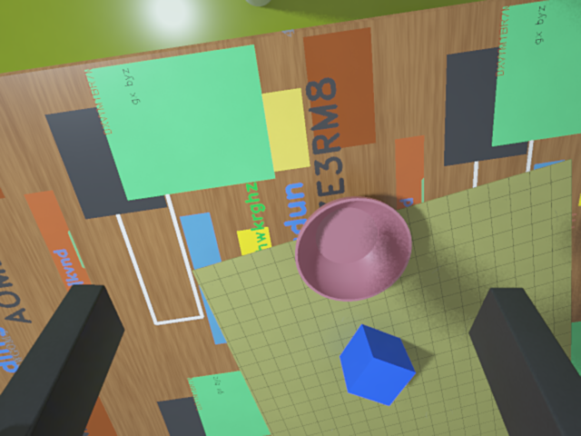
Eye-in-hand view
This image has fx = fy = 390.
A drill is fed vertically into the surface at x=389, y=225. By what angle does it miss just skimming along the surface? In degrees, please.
39

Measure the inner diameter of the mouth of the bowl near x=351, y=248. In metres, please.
0.081

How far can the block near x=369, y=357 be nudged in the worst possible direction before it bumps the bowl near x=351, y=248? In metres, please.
0.053

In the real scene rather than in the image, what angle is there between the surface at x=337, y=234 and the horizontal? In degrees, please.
0

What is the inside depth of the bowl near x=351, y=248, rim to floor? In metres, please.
0.026

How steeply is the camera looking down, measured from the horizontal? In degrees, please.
66

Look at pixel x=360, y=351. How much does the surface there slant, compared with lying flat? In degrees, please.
90

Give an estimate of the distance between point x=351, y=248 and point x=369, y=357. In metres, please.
0.092

